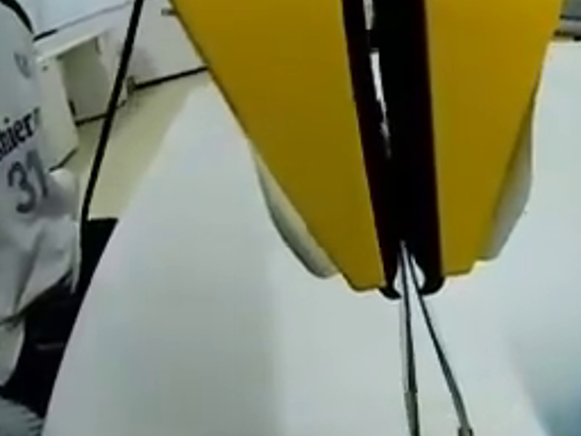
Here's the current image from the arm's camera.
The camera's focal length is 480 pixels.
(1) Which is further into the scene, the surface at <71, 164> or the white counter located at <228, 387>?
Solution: The more distant is the surface at <71, 164>.
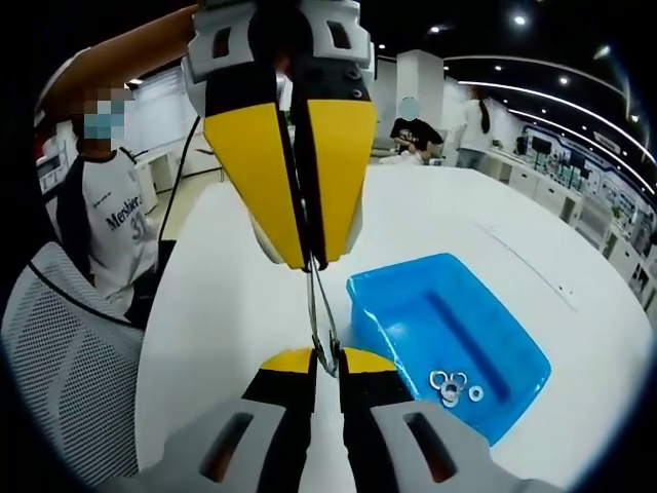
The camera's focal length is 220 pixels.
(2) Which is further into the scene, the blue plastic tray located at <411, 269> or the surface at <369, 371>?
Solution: The more distant is the blue plastic tray located at <411, 269>.
